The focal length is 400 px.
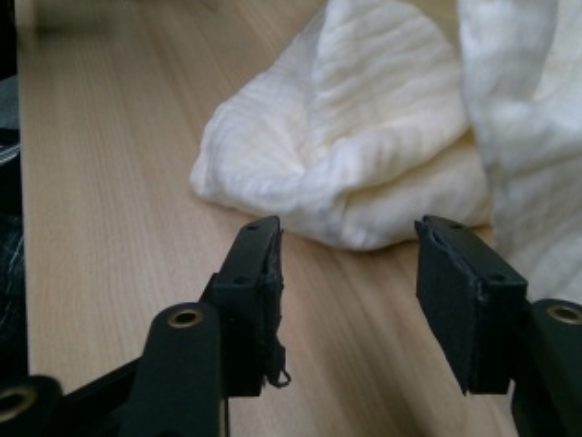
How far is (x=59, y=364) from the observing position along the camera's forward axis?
14.0cm

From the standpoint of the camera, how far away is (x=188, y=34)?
0.24 metres

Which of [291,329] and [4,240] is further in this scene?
[4,240]

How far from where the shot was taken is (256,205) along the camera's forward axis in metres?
0.13

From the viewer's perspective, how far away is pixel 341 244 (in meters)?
0.13

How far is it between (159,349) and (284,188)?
0.07 m

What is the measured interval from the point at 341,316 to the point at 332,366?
1.5 cm

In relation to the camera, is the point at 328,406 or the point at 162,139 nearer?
the point at 328,406

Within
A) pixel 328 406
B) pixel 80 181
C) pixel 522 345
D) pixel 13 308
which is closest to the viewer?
pixel 522 345

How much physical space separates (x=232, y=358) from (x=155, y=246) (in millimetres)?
97

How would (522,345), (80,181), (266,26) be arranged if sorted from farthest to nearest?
(266,26) > (80,181) > (522,345)

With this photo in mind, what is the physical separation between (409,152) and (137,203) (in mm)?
113

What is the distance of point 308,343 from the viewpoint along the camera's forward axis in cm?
12.3

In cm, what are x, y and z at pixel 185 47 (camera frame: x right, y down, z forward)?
(-5.9, -9.7, 22.9)

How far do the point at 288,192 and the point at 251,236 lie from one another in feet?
0.12

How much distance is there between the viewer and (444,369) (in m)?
0.11

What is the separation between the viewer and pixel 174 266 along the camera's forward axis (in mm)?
151

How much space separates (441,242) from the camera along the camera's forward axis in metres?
0.08

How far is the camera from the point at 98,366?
13.6 cm

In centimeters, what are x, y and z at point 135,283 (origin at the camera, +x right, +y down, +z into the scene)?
(-5.7, 2.4, 15.1)

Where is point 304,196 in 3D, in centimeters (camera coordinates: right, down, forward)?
(0.4, -0.7, 12.1)

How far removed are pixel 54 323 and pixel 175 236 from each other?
0.05 m

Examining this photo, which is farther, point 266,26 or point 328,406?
point 266,26
